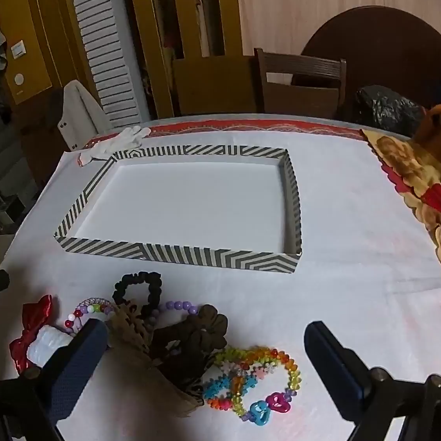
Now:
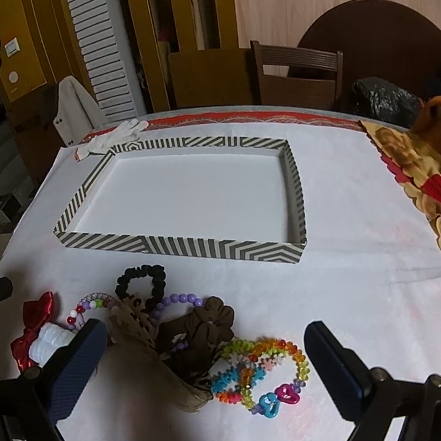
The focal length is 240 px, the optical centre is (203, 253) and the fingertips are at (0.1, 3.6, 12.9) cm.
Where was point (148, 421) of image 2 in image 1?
[141, 424]
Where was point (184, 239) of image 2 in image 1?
[181, 248]
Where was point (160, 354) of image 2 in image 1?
[154, 359]
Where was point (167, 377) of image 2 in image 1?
[160, 383]
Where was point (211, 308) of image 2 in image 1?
[205, 316]
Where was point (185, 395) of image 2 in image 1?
[177, 401]
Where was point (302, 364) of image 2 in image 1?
[294, 374]
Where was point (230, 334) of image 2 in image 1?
[223, 342]
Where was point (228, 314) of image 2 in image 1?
[222, 322]
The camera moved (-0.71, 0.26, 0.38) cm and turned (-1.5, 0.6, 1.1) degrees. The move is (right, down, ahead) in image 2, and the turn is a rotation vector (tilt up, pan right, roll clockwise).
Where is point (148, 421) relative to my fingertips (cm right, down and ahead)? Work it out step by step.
Same point in image 1: (141, 424)
Lens distortion: too large to triangulate
Depth ~ 18.2 cm
Right of the camera ~ -5.2 cm
Down from the camera ~ 15.9 cm
Offset = (right, down, depth) - fingertips = (-5.2, 15.9, 18.2) - (0.1, 3.6, 12.9) = (-5.3, 12.3, 5.3) cm
Between the fingers? no
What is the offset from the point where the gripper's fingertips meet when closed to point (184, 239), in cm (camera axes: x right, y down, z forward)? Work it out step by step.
Same point in image 1: (181, 248)
Lens distortion: small
Corrected for the turn = (181, 248) rotated by (1.5, -0.6, -1.1) degrees = (178, 242)
Parallax in x = 178 - 184 = -6 px, too small to triangulate
Depth ~ 25.6 cm
Right of the camera = (x - centre x) * depth / focal length = (184 - 203) * 25.6 / 240 = -2.0 cm
Down from the camera = (y - centre y) * depth / focal length = (239 - 253) * 25.6 / 240 = -1.5 cm
Offset = (right, down, depth) - fingertips = (-2.0, -1.5, 25.6) - (0.1, 3.6, 12.9) = (-2.1, -5.1, 12.7) cm
Between the fingers? no
